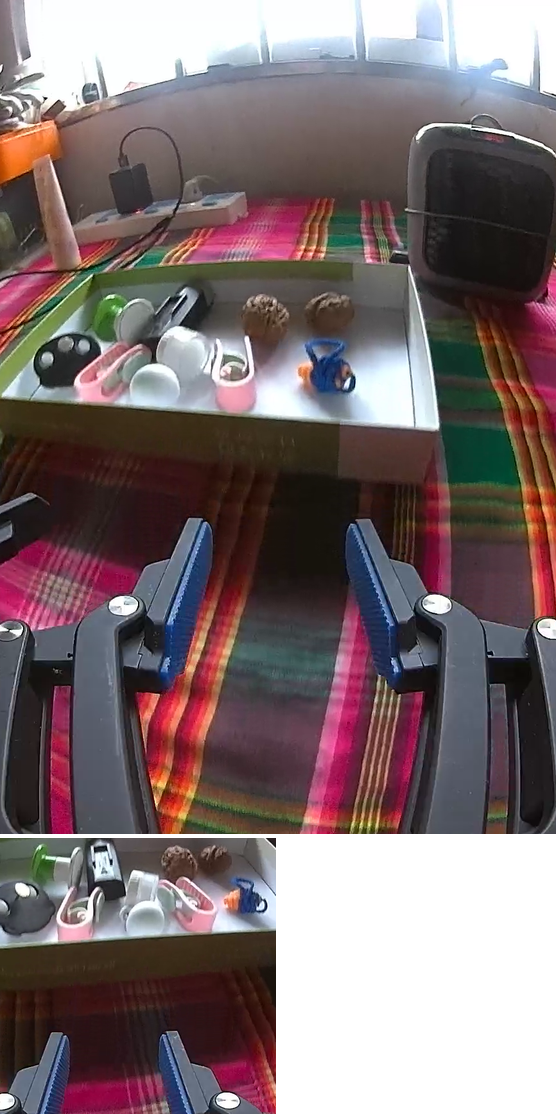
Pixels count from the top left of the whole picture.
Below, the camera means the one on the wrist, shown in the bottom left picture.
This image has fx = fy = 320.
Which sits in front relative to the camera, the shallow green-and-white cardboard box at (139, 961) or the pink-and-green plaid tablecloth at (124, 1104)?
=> The pink-and-green plaid tablecloth
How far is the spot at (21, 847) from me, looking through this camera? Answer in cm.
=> Roughly 23.7 centimetres
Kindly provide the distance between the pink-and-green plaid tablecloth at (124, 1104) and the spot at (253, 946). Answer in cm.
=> Roughly 11.1 centimetres
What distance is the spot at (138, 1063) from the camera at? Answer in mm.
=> Roughly 148 millimetres
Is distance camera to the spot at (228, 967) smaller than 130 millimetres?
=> Nope
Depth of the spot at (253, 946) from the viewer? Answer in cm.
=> Roughly 17.3 centimetres
